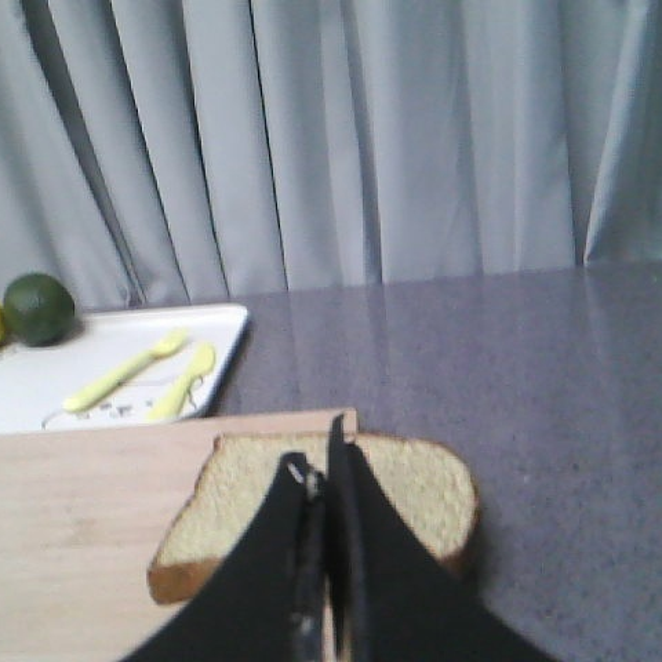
What lateral correction lines the TCP up with the cutting board located at x=13, y=555? Round it. Write numbers in words. Left fifteen centimetres
Tell me the up/down offset of the cutting board located at x=13, y=555 relative to the end effector's line of sight in the wrist image. Round it. Write numbers in words. Down sixteen centimetres
What is the depth gap between the gripper fingertips and the cutting board located at x=13, y=555, along the approach direction only? Round it. Write numbers in words. Eighteen centimetres
